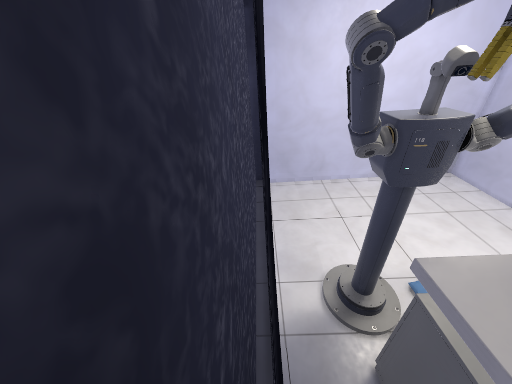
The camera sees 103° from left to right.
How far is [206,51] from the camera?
417mm

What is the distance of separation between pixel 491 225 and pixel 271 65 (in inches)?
114.84

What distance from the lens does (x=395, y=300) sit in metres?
1.518

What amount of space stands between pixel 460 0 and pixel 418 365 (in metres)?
1.241

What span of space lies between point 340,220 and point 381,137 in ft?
5.405

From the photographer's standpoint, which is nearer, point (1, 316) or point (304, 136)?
point (1, 316)

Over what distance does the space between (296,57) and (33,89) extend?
8.933 feet

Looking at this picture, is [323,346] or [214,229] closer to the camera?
[214,229]

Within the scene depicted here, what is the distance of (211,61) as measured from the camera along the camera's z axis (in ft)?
1.504

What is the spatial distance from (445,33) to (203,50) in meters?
3.136

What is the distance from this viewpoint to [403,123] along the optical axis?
32.04 inches

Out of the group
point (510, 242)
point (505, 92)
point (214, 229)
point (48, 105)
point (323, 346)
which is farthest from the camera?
point (505, 92)

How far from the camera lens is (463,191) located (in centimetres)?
268.0

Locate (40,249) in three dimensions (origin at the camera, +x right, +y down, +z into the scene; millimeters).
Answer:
(-95, 25, 91)

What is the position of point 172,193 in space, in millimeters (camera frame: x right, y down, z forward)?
(-92, 2, 226)

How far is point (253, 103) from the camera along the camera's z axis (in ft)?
8.747

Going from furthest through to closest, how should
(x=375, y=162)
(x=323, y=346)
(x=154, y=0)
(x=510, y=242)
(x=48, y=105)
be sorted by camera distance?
(x=510, y=242) > (x=323, y=346) > (x=375, y=162) > (x=154, y=0) > (x=48, y=105)

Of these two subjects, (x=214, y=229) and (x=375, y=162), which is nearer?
(x=214, y=229)

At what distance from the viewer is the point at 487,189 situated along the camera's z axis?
2.597 meters

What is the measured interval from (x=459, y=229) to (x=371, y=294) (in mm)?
1480

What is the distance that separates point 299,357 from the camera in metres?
1.302

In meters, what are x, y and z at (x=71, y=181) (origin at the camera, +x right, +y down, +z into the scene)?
(-0.096, -0.005, 0.107)

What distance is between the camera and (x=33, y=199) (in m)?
0.089
